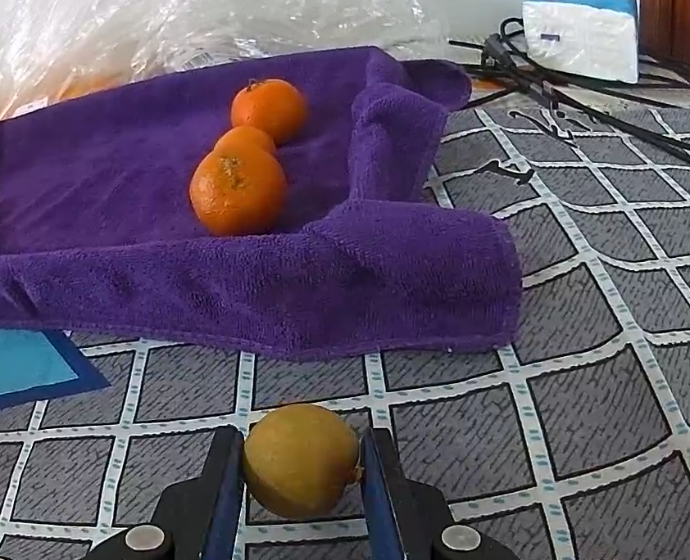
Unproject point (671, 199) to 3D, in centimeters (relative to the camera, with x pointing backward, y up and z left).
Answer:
(-20.5, 4.1, -15.8)

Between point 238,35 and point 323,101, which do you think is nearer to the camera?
point 323,101

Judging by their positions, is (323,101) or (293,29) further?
(293,29)

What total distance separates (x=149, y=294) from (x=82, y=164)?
0.199 metres

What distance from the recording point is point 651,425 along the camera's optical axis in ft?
0.390

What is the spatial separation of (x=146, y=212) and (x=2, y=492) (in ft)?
0.512

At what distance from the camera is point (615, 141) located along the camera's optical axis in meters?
0.256

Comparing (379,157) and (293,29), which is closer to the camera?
(379,157)

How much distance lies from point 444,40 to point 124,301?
327 mm

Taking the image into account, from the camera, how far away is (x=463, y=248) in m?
0.147

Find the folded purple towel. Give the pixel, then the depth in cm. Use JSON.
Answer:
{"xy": [146, 282], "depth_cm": 16.9}

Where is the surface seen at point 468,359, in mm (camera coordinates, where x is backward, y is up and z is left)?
(-156, -25, -39)

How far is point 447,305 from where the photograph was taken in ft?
0.504

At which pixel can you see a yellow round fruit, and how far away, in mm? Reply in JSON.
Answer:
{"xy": [301, 459], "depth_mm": 103}

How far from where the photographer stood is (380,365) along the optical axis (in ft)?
0.525

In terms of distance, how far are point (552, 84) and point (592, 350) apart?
256 millimetres

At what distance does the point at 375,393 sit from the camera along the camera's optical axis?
151 millimetres

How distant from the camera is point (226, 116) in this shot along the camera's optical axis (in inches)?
12.59

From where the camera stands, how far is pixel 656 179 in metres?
0.222
